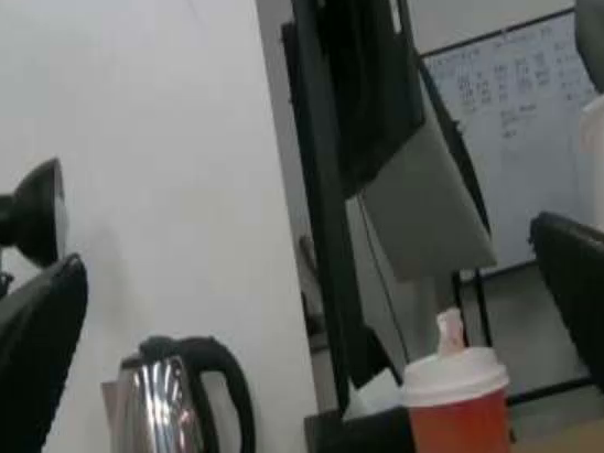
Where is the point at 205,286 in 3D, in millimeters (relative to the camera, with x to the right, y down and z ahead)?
(-158, 74, 886)

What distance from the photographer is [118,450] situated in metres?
0.740

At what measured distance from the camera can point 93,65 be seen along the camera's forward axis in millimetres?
897

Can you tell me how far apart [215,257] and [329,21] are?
490 mm

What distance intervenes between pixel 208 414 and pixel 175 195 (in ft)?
0.898

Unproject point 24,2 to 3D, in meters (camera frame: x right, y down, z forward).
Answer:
(-0.480, -0.292, 0.898)

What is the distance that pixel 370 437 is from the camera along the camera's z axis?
0.766 meters

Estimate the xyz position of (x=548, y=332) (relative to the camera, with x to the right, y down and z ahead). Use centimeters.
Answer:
(147.7, 47.6, 337.4)

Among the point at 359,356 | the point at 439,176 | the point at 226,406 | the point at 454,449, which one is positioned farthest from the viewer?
the point at 439,176

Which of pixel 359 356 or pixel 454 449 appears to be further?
pixel 359 356

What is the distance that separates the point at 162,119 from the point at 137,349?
291mm

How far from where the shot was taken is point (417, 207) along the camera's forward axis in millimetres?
2067

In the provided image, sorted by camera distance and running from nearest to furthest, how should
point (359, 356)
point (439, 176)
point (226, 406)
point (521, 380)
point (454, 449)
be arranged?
point (454, 449) < point (226, 406) < point (359, 356) < point (439, 176) < point (521, 380)

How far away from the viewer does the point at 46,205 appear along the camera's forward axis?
67.2 centimetres

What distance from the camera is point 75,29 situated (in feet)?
2.949

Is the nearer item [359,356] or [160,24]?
[160,24]

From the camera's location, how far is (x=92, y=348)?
87.9 centimetres

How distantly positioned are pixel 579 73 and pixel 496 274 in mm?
948

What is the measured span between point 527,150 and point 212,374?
104.14 inches

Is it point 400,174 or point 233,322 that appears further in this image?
point 400,174

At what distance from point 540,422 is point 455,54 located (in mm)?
1680

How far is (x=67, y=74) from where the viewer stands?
35.24 inches

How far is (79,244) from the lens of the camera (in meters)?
0.886
